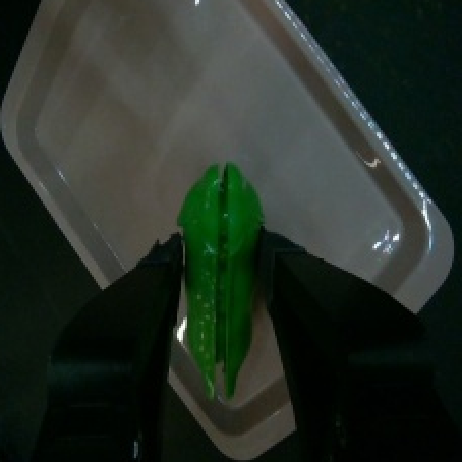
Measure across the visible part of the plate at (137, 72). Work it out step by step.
Physical size ≈ 16.2 cm
Edge pixels: (77, 252), (332, 65)
Size in pixels = sqrt((332 - 77)^2 + (252 - 65)^2) = 316 px
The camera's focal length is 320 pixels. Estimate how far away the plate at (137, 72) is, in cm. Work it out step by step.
Distance from the camera = focal length * physical size / size in pixels = 320 * 16.2 / 316 = 16.4 cm
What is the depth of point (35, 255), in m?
0.225
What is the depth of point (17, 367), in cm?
24.5
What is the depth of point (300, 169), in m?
0.159
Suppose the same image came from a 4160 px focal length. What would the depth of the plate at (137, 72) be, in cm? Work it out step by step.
Distance from the camera = focal length * physical size / size in pixels = 4160 * 16.2 / 316 = 213.3 cm
